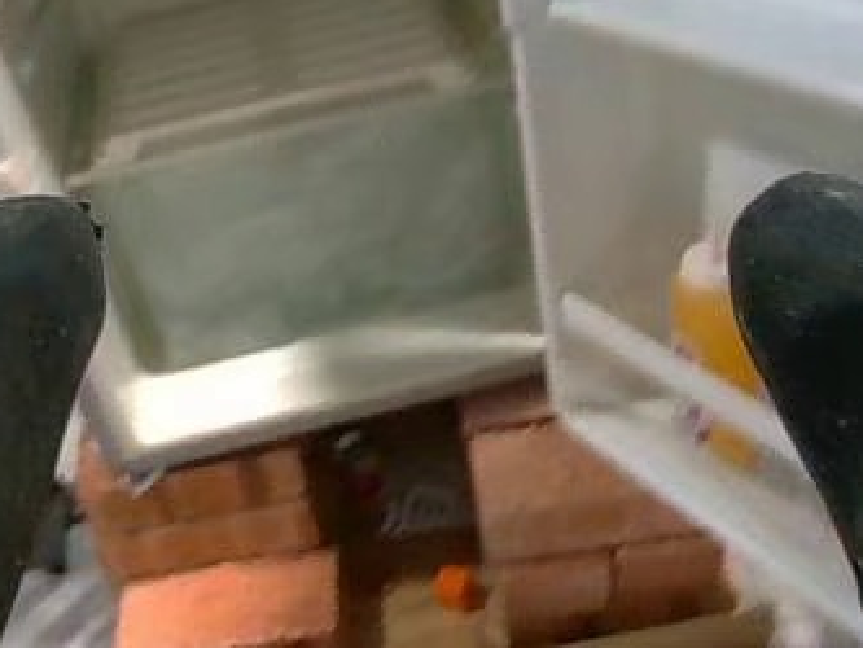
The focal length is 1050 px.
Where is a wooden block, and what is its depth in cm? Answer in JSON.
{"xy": [260, 618], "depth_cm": 95.4}
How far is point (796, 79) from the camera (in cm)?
46.3
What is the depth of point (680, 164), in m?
0.660
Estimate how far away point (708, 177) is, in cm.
64.4
